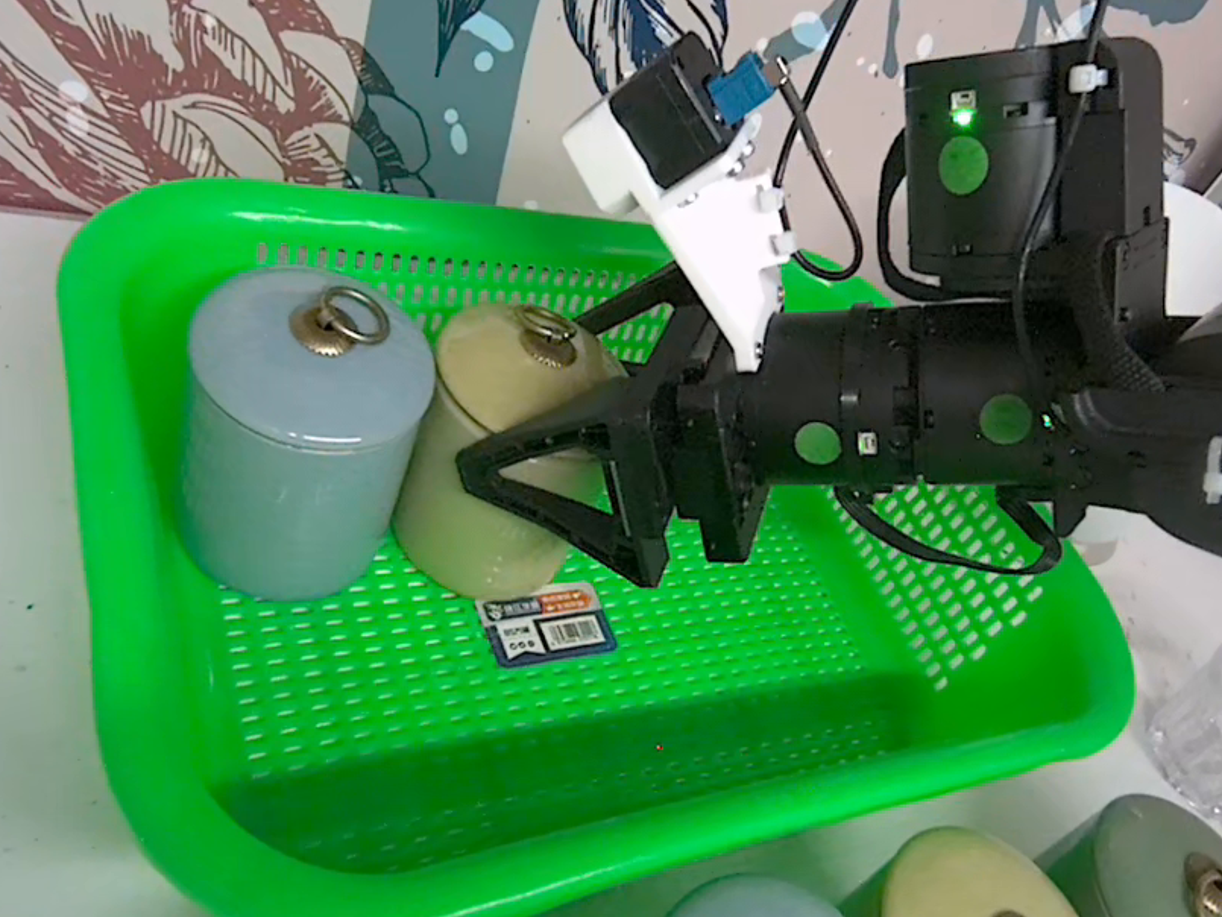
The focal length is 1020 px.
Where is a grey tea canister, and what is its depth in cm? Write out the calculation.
Location: (305, 354)
Edges: (300, 598), (315, 270)
Apparent span = sqrt((315 - 300)^2 + (598 - 270)^2) = 328 px
Actual span: about 11.1 cm
Distance from the camera = focal length * actual span / apparent span = 1020 * 11.1 / 328 = 34.5 cm
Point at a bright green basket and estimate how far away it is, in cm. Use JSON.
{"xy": [377, 790], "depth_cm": 35.3}
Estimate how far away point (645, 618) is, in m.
0.451
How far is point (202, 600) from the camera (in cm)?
37.1
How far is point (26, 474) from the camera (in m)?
0.379
